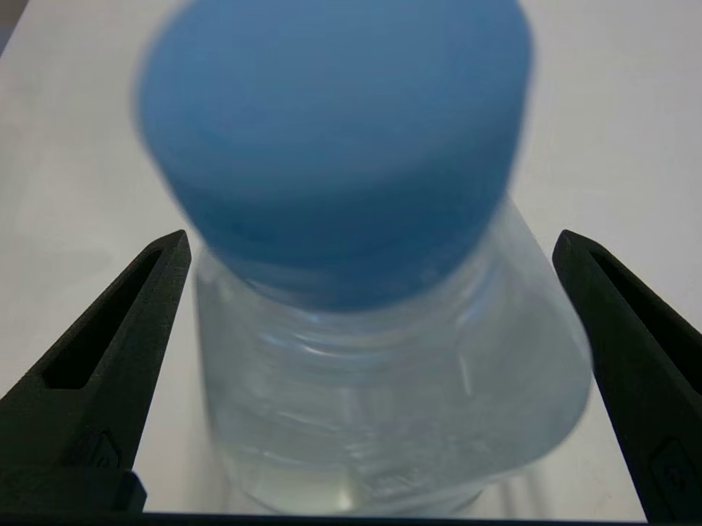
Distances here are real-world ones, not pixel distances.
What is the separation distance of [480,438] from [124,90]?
1.025 ft

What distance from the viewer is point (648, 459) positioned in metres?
0.087

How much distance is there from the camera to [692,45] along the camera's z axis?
318 millimetres

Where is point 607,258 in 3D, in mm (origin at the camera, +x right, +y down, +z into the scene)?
(58, -1, 110)

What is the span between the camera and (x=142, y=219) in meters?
0.261

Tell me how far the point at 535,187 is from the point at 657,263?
0.069 m

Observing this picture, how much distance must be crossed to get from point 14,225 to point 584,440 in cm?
30.9

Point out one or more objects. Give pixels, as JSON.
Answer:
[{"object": "soda water", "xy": [370, 219]}]

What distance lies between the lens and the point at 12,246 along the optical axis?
25.4 cm

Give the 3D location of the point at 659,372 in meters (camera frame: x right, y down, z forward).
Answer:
(0.053, 0.019, 0.084)

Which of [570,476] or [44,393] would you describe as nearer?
[44,393]

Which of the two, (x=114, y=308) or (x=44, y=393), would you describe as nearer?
(x=44, y=393)

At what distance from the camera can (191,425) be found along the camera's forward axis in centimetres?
20.0

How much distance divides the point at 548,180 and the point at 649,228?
5.5 centimetres

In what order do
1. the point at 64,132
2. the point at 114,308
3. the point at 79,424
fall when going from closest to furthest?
the point at 79,424 → the point at 114,308 → the point at 64,132

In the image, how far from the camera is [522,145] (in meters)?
0.280

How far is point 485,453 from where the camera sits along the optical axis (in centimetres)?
18.7

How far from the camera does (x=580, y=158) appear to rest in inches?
10.69
